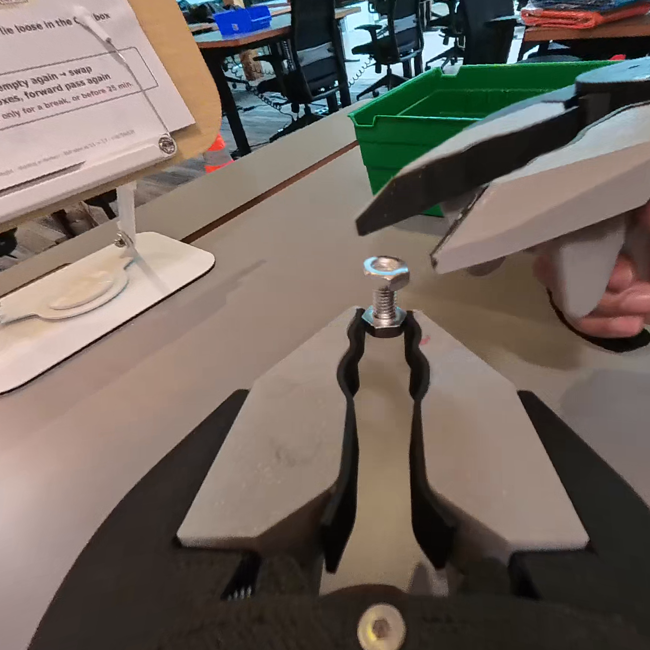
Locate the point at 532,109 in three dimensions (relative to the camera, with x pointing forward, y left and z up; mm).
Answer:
(159, -86, 88)

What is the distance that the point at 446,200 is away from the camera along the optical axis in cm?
14.7

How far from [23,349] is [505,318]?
0.41 metres

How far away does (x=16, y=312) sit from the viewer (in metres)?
0.45

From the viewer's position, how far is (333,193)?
543mm

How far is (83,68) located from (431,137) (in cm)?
27.3

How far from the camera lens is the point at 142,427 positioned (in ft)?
0.97

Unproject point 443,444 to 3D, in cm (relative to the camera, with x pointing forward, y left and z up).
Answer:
(7.7, -2.4, -2.4)

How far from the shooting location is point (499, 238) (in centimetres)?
10.0

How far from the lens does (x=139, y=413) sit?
1.005 feet

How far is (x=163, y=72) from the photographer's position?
1.174 feet

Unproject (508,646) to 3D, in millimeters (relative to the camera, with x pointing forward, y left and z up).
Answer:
(43, -22, -39)

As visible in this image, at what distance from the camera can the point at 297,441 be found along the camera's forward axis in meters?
0.08

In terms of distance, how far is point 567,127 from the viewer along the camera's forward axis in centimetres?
14.5

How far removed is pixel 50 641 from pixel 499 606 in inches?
2.30

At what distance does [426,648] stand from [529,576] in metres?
0.02
